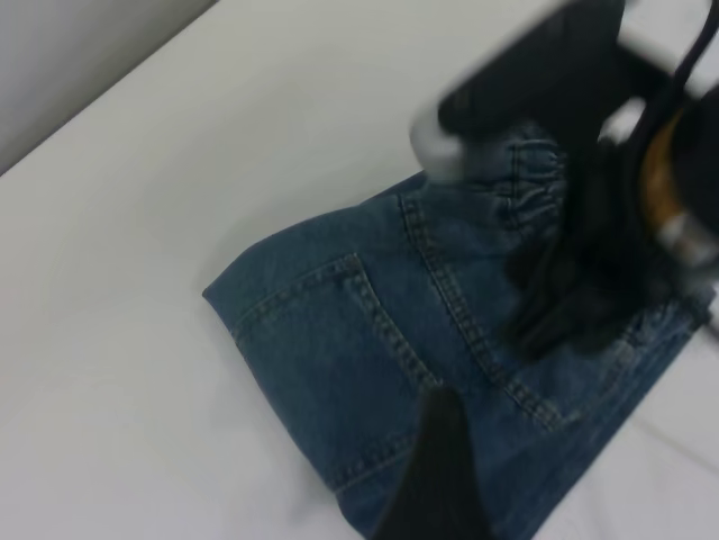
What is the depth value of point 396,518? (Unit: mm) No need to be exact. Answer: About 87mm
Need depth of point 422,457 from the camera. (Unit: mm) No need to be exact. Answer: About 102mm
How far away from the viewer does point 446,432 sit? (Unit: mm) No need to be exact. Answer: About 106mm
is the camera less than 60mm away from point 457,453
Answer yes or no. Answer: No
